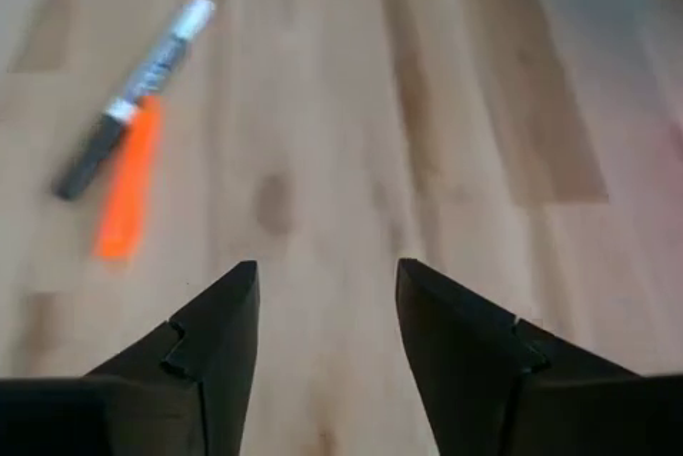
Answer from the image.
Operator: Does the white cap @ column 196, row 15 lie within pixel columns 0 to width / 2?
Robot: Yes.
Operator: Turning the photo upside down by spinning it 180 degrees, on which side would the white cap @ column 196, row 15 appear, right or left?
Robot: Right.
